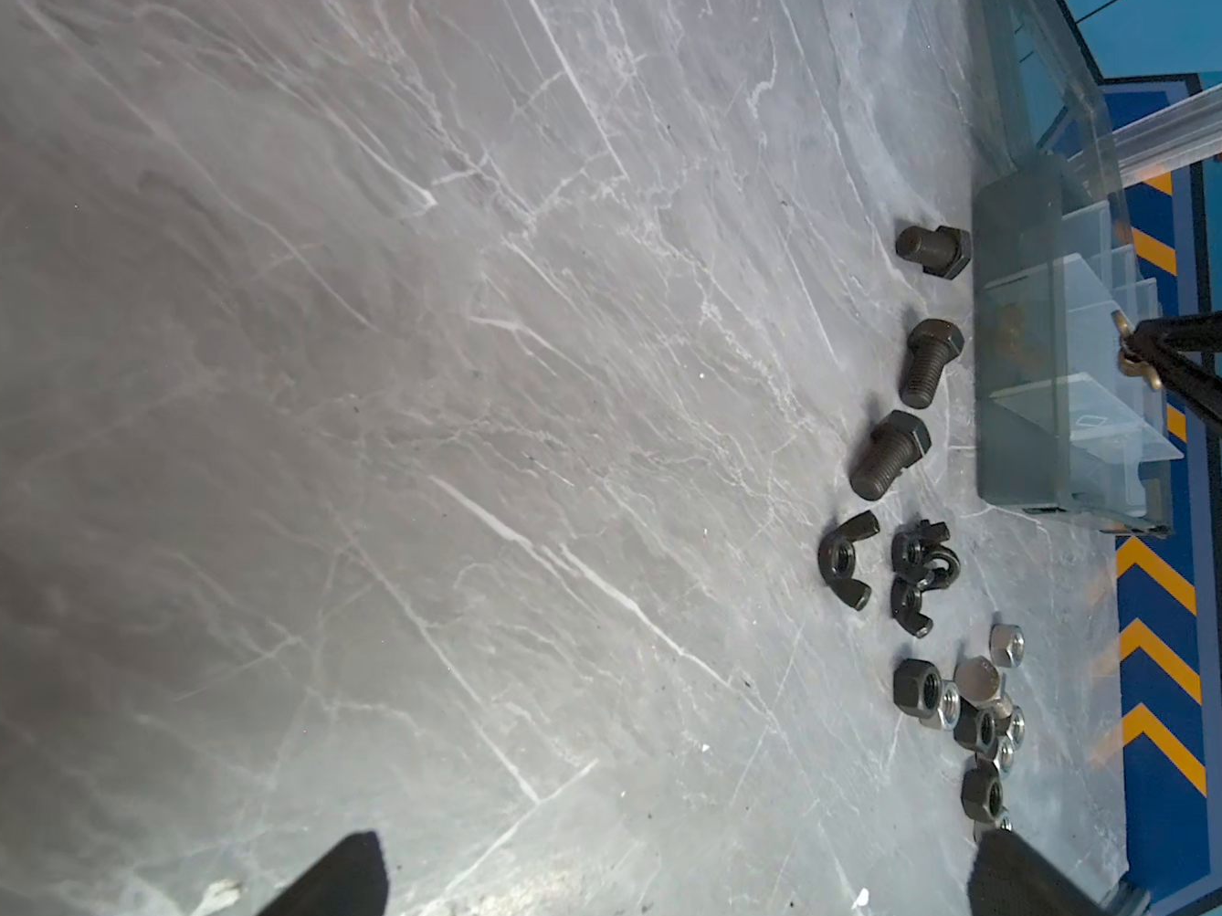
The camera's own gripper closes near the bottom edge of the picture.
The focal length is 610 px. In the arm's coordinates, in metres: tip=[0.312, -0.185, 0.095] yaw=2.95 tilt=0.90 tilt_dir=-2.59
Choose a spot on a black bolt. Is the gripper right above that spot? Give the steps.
Black bolt: pixel (937, 342)
Going straight down, the gripper lands at: (450, 759)
Offset right in the picture ≈ 0.238 m
Offset up in the picture ≈ 0.154 m
Picture right, in the arm's axes = (cos(yaw), sin(yaw)) = (cos(2.95), sin(2.95)) = (-0.982, 0.190)
Picture up, in the arm's axes = (-sin(yaw), cos(yaw)) = (-0.190, -0.982)
Move = offset right × picture right + offset up × picture up = 0.238 × (-0.982, 0.190) + 0.154 × (-0.190, -0.982) = (-0.263, -0.106) m
Goal = tip + move = (0.312, -0.185) + (-0.263, -0.106) = (0.049, -0.291) m
Length of the move = √((-0.263)² + (-0.106)²) = 0.284 m
Lined up (within 0.02 m)? 0.284 ≥ 0.02, so no
